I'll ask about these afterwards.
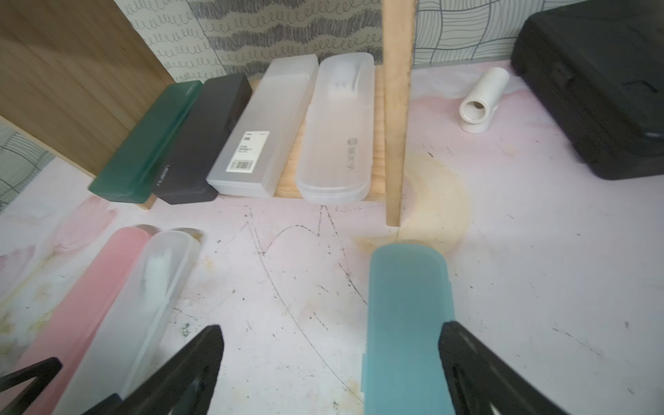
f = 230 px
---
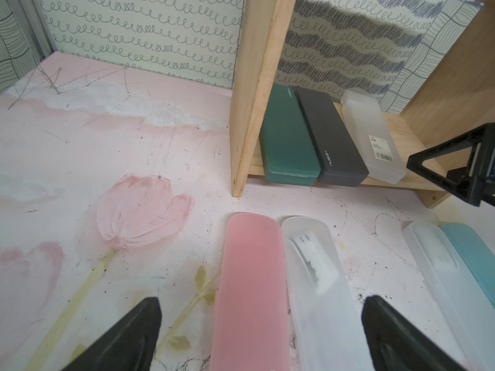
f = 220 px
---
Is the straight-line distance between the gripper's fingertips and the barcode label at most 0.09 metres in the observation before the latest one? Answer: no
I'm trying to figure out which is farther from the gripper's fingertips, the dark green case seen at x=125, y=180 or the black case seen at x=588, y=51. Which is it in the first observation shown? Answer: the black case
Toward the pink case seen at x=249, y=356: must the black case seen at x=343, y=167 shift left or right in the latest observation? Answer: left
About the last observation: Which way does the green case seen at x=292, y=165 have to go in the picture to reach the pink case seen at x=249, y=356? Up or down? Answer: down
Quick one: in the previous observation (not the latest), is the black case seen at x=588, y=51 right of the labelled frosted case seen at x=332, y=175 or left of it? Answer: right
